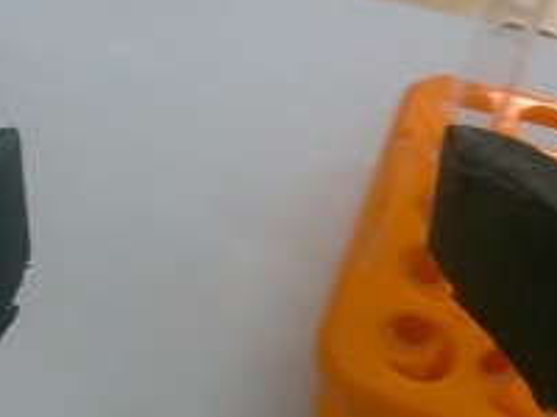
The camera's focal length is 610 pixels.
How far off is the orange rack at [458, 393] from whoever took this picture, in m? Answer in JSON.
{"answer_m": 0.143}

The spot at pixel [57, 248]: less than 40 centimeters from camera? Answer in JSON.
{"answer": true}

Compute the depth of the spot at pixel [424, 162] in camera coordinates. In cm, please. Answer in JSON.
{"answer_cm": 18.8}

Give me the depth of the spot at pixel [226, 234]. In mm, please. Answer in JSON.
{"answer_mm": 225}

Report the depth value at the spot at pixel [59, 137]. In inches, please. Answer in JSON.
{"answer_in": 9.8}

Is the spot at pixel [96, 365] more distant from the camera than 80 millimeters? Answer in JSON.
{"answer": true}

